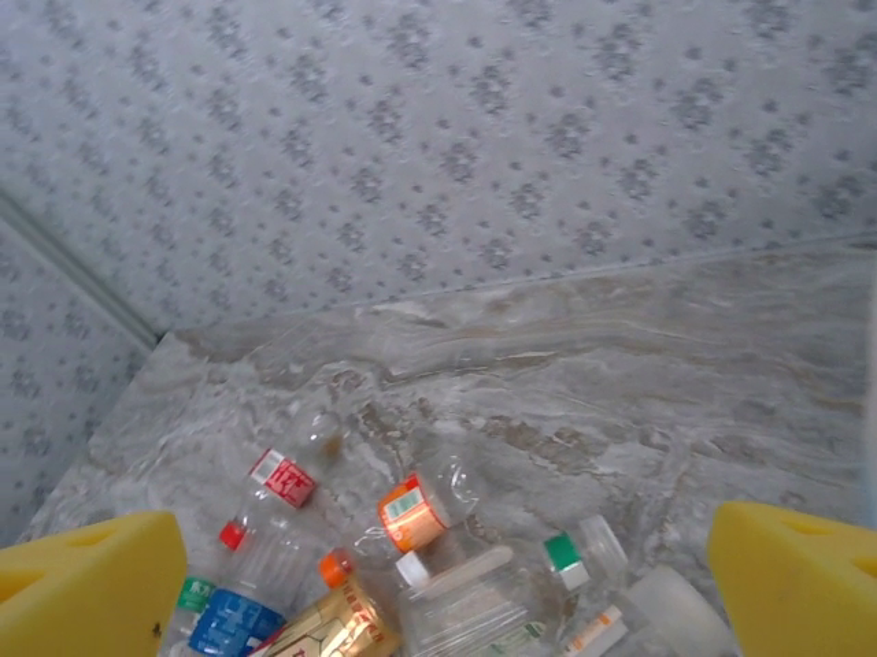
Q: From the camera's view, which of the two is not the leftmost: the green-cap bottle at pixel 563,552 or the orange-cap bottle at pixel 407,509?
A: the green-cap bottle
Q: After a horizontal flip of the picture, which one should I tell a viewer is the leftmost, the green-cap bottle at pixel 563,552 or the orange-cap bottle at pixel 407,509?
A: the green-cap bottle
